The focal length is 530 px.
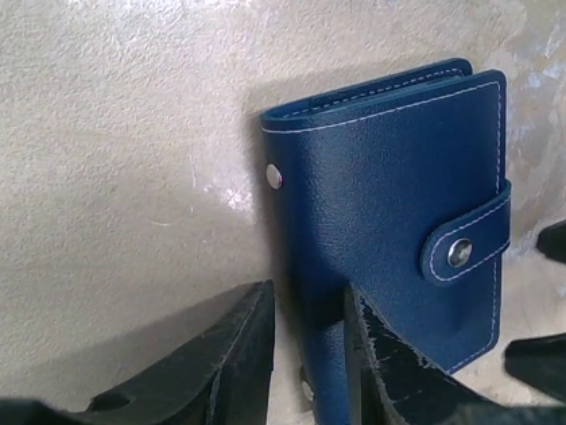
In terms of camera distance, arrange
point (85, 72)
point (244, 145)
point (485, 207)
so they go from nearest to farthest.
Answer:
point (85, 72) → point (244, 145) → point (485, 207)

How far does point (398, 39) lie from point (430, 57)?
0.01 metres

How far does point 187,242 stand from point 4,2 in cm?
6.5

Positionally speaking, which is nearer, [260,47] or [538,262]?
[260,47]

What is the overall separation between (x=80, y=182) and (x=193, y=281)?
0.04 m

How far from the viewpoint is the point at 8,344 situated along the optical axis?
126 mm

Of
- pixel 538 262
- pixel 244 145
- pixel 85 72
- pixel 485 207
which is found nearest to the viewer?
pixel 85 72

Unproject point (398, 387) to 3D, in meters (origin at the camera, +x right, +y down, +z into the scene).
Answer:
(0.017, 0.026, 0.077)

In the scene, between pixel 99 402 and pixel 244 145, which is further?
pixel 244 145

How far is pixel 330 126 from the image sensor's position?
0.424 ft

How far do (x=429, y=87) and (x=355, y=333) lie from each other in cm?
7.3

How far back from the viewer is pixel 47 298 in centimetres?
12.7

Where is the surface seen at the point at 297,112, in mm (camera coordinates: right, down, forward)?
(4, -26, 136)

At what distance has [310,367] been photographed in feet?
0.52

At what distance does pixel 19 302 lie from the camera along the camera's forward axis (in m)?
0.12

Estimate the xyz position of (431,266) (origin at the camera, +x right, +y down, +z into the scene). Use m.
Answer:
(0.045, 0.016, 0.155)

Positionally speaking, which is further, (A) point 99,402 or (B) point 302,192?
(B) point 302,192

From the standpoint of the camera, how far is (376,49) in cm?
14.7

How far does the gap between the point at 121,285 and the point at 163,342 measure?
0.068 ft

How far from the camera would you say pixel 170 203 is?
13.3 centimetres

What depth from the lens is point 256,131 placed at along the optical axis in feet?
0.45

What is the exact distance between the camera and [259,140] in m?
0.14

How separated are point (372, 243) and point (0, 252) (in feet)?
0.29
